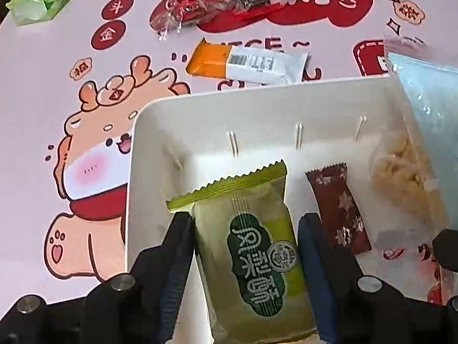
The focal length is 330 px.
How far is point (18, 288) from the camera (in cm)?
25.1
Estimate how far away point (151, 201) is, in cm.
23.3
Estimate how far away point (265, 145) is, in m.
0.30
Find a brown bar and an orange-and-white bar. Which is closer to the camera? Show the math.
Brown bar: pixel (339, 210), depth: about 25.6 cm
Orange-and-white bar: pixel (249, 60), depth: about 34.0 cm
Compare the depths: 25.6 < 34.0
Closer to the camera: brown bar
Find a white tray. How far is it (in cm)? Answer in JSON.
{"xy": [160, 131], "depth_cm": 25.7}
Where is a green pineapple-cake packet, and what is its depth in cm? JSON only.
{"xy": [252, 258], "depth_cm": 10.6}
